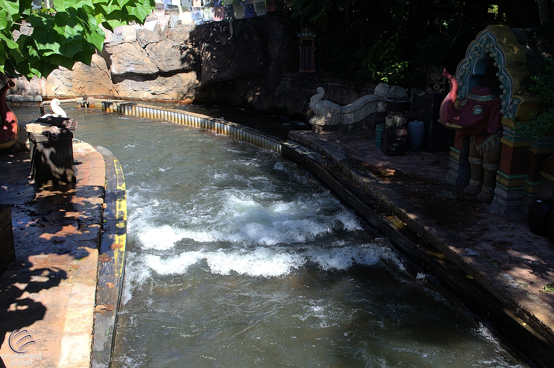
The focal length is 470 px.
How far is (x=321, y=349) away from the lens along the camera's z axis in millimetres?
5203

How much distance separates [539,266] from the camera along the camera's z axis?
5.74 meters

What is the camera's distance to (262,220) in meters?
8.35

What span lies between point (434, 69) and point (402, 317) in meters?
6.67

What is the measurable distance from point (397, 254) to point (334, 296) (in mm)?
1464

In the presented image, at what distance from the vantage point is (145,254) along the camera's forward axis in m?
7.12

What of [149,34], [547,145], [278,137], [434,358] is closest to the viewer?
[434,358]

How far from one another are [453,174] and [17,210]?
7.46 metres

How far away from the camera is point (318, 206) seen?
357 inches

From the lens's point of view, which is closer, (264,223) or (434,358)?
(434,358)

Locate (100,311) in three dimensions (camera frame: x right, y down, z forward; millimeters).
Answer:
(-1935, 1393, 5098)

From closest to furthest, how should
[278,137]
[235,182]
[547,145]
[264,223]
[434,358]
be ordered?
[434,358]
[547,145]
[264,223]
[235,182]
[278,137]

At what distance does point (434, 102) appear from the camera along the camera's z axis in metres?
10.3

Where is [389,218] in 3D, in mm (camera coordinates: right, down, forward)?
(1826, 563, 7566)

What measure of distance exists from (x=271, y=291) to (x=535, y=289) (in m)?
3.19

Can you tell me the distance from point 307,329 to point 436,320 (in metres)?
1.59

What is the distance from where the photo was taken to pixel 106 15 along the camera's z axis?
12.3 feet

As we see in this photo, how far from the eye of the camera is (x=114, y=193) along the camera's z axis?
28.2 ft

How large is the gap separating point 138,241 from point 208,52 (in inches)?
515

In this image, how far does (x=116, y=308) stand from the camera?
5.20 meters

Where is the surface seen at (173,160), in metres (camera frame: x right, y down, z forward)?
(-2.60, -0.58, 11.70)

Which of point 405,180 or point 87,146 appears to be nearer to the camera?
point 405,180

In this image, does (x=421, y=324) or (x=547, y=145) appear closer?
(x=421, y=324)
